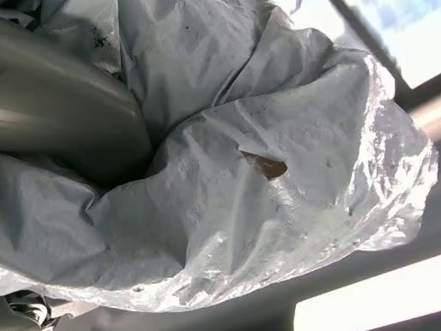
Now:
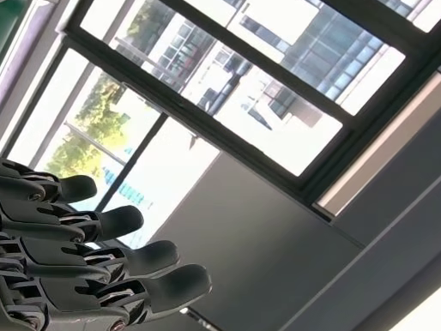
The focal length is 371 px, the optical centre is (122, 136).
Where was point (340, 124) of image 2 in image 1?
[394, 89]
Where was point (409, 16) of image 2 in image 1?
out of view
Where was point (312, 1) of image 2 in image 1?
out of view
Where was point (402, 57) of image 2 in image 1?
out of view
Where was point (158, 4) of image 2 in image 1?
out of view
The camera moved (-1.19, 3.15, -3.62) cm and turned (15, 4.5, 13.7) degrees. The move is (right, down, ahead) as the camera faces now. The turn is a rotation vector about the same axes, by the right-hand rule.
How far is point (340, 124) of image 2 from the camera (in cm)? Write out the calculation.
Same point in image 1: (394, 89)
Lens distortion: small
Without the rotation = (394, 89) rotated by (-15, -4.5, -13.7) degrees = (341, 130)
Disparity in y = 130 - 124 = 6 px, too small to triangulate
Depth by eye ~ 245.0 cm
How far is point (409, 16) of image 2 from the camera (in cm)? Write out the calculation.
Same point in image 1: out of view, so can't triangulate
Depth by eye ~ 228.7 cm
